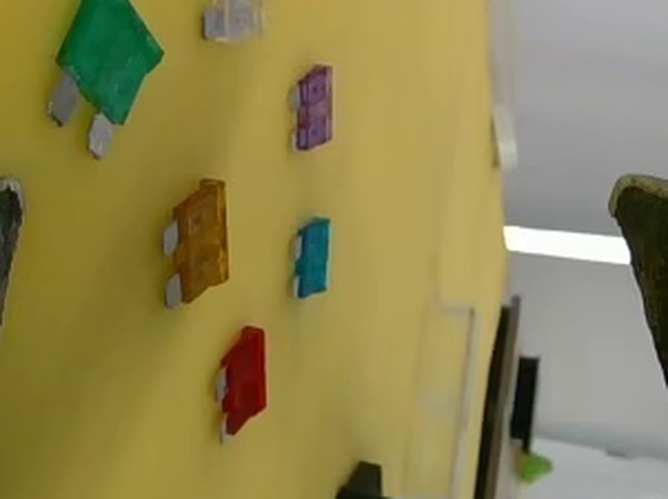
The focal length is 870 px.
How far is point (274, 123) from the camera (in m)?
0.19
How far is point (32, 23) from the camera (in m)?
0.11
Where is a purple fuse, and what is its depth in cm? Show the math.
Location: (311, 98)
Edge pixels: (311, 69), (311, 147)
Apparent size = 147 − 69 = 78 px
True size ≈ 1.9 cm
Depth = focal length × true size ÷ apparent size = 870 × 1.9 ÷ 78 = 21.2 cm
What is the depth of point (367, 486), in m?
0.27
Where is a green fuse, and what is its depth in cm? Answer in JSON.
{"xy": [109, 49], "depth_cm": 11.9}
